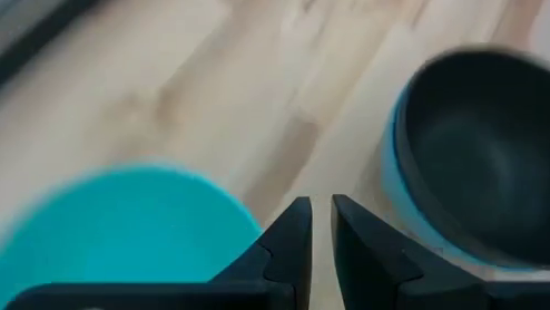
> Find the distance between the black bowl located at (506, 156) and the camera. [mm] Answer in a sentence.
Along the camera's viewing axis, the black bowl located at (506, 156) is 271 mm out.
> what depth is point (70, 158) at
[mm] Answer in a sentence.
In this image, the depth of point (70, 158) is roughly 270 mm.
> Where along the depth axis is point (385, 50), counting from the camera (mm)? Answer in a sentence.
Point (385, 50) is at a depth of 343 mm.
